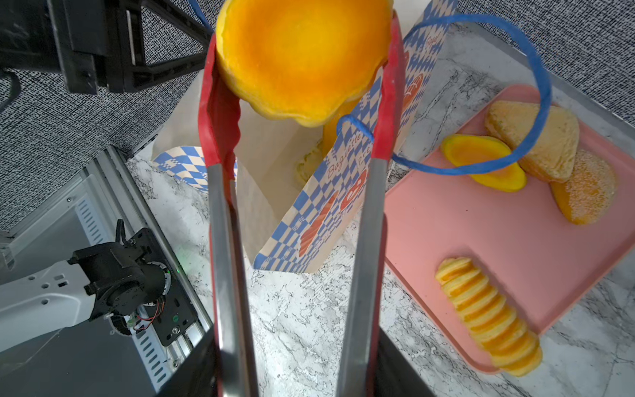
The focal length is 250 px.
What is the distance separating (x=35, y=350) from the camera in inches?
16.35

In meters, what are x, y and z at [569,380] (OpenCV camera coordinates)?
(0.333, 0.228, 0.362)

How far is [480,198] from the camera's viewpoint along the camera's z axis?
0.42 m

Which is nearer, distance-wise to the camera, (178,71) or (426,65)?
(178,71)

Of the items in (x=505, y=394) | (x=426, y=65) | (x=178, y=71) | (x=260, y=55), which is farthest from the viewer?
(x=505, y=394)

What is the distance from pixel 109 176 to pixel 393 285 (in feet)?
1.98

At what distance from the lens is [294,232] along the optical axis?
0.19 meters

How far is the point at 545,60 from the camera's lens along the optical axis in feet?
1.61

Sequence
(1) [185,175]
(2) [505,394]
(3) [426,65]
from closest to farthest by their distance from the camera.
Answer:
(1) [185,175]
(3) [426,65]
(2) [505,394]

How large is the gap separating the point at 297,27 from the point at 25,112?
1.867 ft

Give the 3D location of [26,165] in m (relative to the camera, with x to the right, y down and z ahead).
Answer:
(-0.565, -0.060, 0.423)

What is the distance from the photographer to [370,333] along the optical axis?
0.235 feet

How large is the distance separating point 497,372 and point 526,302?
0.10 metres

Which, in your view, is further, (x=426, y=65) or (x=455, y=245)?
(x=455, y=245)

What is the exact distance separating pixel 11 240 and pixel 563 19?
3.717 ft

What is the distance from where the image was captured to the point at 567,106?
45.3cm

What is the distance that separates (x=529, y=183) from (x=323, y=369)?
426mm

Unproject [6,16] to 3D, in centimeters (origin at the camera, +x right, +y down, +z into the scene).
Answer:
(-15.1, -8.3, 10.4)

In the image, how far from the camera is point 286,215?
0.529ft

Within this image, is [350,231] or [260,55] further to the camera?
[350,231]

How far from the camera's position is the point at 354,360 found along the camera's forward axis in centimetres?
7.0

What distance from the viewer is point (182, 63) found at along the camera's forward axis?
6.92 inches

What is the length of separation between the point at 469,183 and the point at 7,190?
86.1 centimetres
